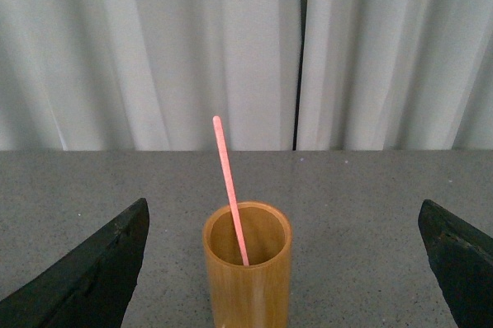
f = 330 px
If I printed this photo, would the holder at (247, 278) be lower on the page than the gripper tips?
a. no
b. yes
b.

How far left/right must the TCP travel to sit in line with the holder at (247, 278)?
left: 1.0 cm

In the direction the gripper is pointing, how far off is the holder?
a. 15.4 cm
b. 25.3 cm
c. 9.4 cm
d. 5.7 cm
c.

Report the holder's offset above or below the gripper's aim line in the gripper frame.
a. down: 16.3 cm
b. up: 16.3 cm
a.

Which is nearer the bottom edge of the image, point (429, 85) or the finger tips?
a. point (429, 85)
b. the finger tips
b.

